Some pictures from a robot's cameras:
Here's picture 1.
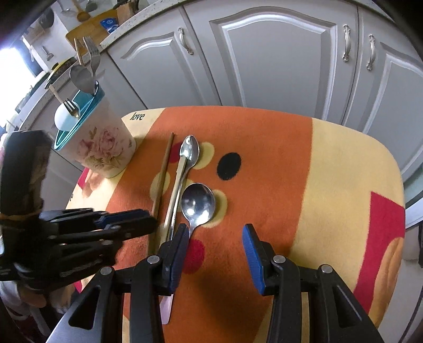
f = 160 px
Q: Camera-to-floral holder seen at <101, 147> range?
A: Approx. 191 mm
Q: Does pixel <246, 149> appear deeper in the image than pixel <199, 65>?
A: No
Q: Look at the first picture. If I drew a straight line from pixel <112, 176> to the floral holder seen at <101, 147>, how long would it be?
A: Approx. 66 mm
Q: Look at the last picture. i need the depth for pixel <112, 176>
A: Approx. 243 mm
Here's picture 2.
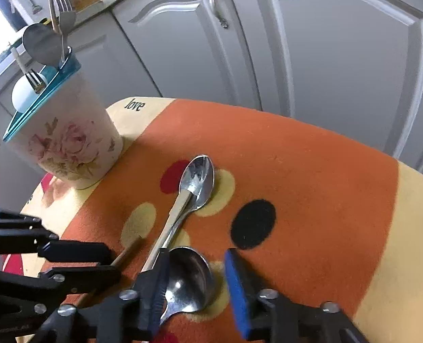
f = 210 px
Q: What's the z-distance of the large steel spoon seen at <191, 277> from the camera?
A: Approx. 109 mm
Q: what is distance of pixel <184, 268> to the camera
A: Approx. 112 mm
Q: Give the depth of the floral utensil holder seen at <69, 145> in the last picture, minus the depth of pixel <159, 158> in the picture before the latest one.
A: -58 mm
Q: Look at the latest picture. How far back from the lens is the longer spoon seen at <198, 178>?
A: Approx. 156 mm
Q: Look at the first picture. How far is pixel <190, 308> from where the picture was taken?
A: Approx. 127 mm
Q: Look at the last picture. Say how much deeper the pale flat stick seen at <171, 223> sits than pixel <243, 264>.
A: Approx. 44 mm
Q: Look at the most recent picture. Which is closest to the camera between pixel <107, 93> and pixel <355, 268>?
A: Pixel <355, 268>
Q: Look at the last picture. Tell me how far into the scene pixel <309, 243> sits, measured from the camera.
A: Approx. 113 mm
